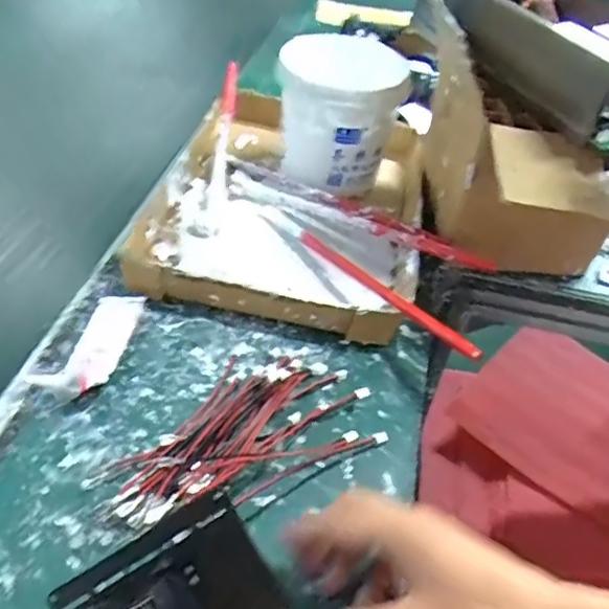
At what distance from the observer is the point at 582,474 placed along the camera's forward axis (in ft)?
3.284

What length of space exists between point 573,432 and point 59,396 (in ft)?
2.807

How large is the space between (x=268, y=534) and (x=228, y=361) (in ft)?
0.441

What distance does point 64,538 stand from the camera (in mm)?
350

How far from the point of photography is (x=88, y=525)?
354mm

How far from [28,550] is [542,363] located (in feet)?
2.853

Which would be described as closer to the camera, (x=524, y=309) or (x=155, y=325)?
(x=155, y=325)

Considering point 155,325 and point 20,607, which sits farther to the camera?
point 155,325

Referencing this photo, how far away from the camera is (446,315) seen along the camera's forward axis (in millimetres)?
608

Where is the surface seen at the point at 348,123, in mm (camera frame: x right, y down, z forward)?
(41, -168, 559)

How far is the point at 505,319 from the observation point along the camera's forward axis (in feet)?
1.926

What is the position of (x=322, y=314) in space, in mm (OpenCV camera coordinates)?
(14, 8, 468)

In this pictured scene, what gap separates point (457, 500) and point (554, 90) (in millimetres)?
641

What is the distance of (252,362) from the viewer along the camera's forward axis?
453 millimetres

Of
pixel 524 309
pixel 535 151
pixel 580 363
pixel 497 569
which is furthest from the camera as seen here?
pixel 580 363

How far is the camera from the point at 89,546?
34.6cm

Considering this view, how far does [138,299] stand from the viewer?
48.0 centimetres

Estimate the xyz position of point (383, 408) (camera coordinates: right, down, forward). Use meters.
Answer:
(0.058, 0.076, 0.437)

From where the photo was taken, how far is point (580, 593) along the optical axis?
0.276 meters

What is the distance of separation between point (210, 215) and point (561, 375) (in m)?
0.714

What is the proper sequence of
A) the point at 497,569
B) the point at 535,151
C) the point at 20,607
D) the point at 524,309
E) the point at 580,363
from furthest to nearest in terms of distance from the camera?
the point at 580,363
the point at 524,309
the point at 535,151
the point at 20,607
the point at 497,569

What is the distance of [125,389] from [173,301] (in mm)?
91

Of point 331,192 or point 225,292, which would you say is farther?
point 331,192
